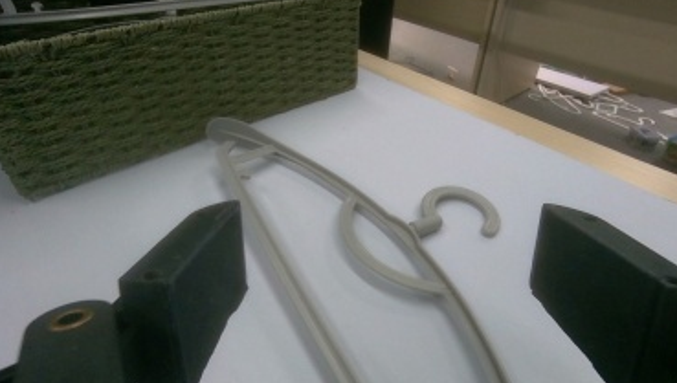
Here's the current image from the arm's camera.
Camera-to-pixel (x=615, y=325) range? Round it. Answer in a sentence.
Pixel (x=615, y=325) sits about 7 centimeters away.
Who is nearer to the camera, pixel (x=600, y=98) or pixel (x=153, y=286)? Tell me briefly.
Pixel (x=153, y=286), by the look of it.
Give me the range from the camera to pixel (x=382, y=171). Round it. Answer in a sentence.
Its depth is about 38 centimeters.
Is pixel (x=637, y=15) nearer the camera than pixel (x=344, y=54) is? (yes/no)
no
